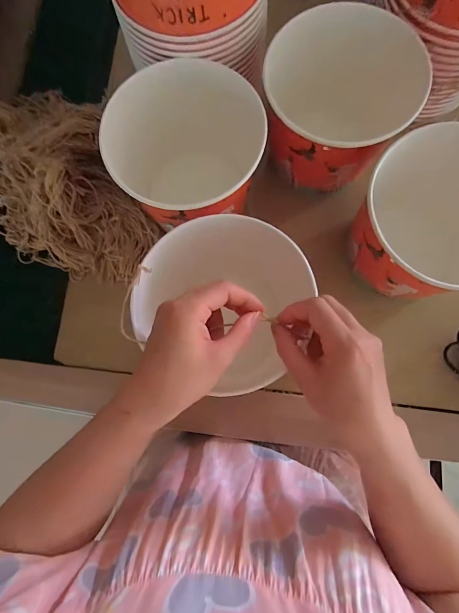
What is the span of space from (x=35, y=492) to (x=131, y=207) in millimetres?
320

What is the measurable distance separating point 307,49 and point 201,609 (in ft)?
1.769

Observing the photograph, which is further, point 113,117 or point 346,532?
point 113,117

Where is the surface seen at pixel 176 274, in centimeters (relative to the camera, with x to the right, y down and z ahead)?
(-5.1, -3.1, 32.8)

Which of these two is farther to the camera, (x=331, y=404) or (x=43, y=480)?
(x=43, y=480)

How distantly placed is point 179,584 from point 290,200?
0.439 m

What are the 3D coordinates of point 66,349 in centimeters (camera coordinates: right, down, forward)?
(-21.1, 5.6, 43.6)

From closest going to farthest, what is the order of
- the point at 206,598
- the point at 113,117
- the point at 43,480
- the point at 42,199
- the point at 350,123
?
the point at 206,598 < the point at 43,480 < the point at 113,117 < the point at 42,199 < the point at 350,123

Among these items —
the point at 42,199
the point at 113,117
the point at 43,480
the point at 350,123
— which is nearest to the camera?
the point at 43,480

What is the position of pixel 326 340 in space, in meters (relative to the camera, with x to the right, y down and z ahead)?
(0.070, 0.025, 0.247)

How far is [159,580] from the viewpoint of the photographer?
234mm

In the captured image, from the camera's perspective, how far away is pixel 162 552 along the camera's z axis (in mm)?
255

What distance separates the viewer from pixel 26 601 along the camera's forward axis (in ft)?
0.715

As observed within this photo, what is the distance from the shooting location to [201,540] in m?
0.271

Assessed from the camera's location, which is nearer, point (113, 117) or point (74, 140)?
point (113, 117)

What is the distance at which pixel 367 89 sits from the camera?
415 mm

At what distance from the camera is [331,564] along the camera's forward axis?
0.263 m

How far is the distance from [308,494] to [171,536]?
14.8 cm

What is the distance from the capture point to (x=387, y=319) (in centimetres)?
45.1

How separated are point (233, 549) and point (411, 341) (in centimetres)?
32.3

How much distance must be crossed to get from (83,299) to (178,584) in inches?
13.07

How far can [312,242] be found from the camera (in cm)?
48.8

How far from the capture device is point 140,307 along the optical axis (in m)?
0.307
